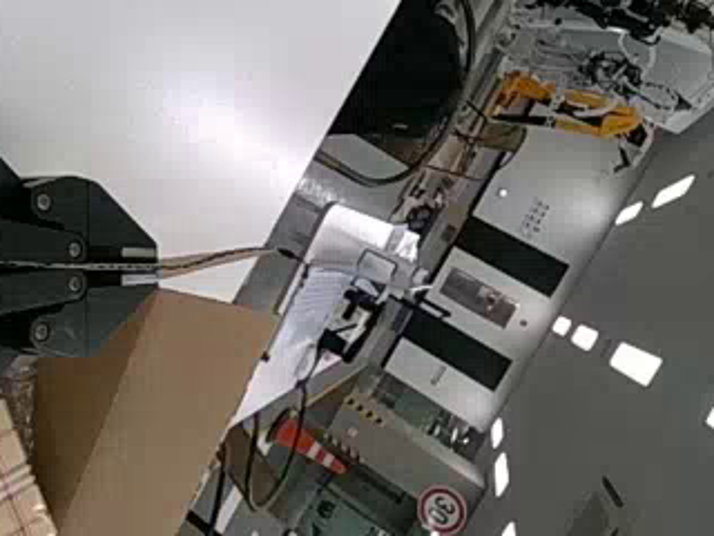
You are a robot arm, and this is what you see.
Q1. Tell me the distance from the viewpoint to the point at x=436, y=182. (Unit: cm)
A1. 506.6 centimeters

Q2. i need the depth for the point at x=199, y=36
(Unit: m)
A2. 0.336 meters

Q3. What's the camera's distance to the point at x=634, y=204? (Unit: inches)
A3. 332.9 inches

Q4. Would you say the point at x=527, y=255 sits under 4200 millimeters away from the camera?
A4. no

